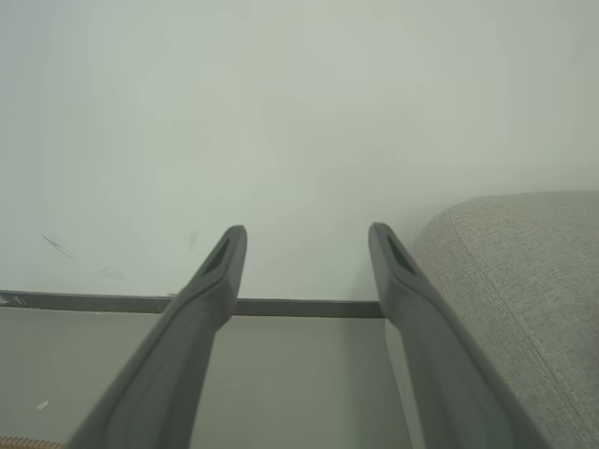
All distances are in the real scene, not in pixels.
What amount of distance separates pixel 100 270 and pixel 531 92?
695 mm

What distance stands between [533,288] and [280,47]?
32.2 centimetres

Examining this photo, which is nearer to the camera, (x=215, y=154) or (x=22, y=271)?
(x=215, y=154)

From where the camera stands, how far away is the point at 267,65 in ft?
1.12

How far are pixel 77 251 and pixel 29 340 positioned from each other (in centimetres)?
20.9

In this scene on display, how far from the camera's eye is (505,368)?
8.20 inches

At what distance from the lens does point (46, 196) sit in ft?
1.50

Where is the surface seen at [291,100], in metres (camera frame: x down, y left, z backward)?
(-0.147, 0.009, -0.363)

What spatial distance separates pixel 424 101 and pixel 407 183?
10.8 cm

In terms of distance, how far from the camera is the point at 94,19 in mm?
316

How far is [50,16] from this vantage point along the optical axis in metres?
0.31

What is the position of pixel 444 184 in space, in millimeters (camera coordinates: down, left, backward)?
(-55, -197, -420)

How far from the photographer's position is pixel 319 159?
15.98 inches

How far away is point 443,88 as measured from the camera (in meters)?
0.35

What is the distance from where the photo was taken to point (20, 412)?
1.462 feet

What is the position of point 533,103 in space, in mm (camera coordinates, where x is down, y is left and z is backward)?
(-140, -270, -353)

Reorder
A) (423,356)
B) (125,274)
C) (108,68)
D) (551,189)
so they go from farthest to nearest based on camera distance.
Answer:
(125,274)
(551,189)
(108,68)
(423,356)

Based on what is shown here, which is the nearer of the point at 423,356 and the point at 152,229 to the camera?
the point at 423,356

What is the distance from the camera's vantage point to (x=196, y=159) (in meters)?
0.41

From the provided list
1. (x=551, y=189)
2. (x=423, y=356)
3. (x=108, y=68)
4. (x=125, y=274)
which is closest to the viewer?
(x=423, y=356)

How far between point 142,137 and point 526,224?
43.9cm

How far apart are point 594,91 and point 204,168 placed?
47.6 cm

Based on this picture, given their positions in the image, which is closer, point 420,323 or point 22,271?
point 420,323
